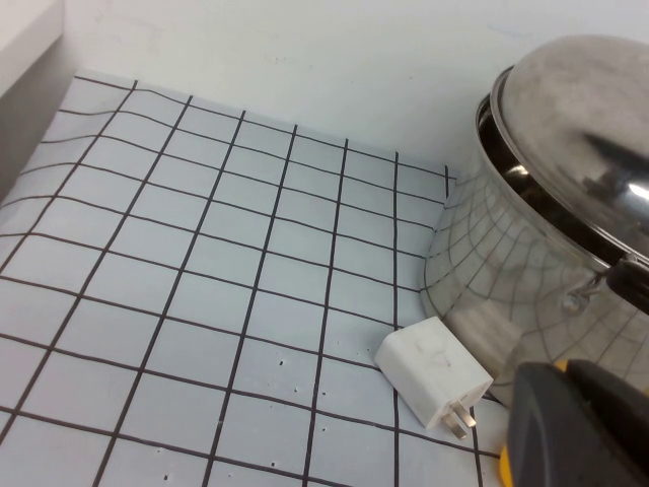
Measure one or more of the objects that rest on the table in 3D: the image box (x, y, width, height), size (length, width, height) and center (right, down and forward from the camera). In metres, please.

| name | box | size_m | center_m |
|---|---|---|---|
| white power adapter | [375, 318, 118, 121] | [0.063, 0.045, 0.025] | [0.065, 0.080, 0.363] |

